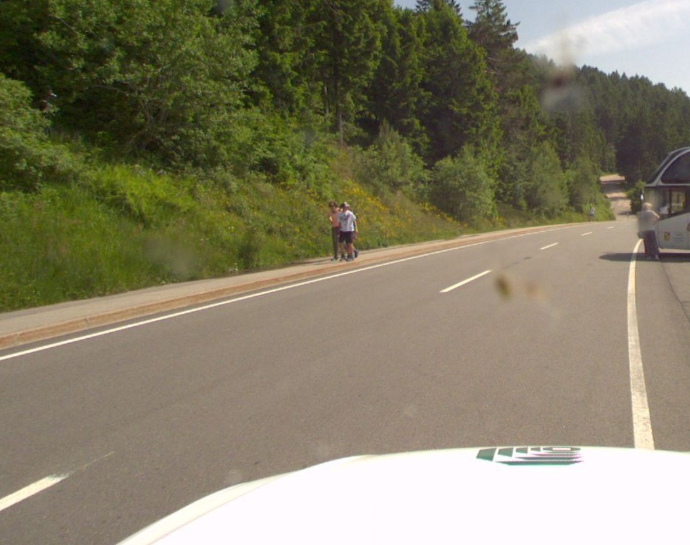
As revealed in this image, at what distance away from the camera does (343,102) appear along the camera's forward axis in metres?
40.8

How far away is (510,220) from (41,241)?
128ft

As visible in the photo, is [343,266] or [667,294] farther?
[343,266]

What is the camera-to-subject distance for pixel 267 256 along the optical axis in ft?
60.9

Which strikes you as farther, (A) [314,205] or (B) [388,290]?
(A) [314,205]

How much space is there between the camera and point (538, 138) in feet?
213

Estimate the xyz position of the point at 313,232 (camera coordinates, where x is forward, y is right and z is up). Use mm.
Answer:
(21642, -812, 1321)

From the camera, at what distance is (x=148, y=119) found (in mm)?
19922

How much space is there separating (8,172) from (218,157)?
26.3ft

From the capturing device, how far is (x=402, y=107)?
4254cm

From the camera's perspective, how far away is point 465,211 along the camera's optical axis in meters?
37.4

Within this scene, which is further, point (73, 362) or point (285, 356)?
point (73, 362)

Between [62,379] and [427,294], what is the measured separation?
5863 mm

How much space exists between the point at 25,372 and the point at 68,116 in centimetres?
1358

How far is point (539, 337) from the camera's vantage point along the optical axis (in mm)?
7247

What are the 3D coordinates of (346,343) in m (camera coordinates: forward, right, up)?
(7.66, 0.10, -0.79)

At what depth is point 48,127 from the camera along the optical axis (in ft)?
49.6

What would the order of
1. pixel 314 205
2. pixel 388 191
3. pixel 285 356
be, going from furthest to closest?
pixel 388 191 → pixel 314 205 → pixel 285 356

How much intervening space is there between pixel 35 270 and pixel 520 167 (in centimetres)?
4698

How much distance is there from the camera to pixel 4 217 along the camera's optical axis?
1383 cm

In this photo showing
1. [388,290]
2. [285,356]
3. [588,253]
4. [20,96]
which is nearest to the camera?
[285,356]

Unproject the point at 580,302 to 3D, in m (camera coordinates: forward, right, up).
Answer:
(9.55, 3.70, -0.51)

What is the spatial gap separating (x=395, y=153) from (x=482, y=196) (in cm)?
1038
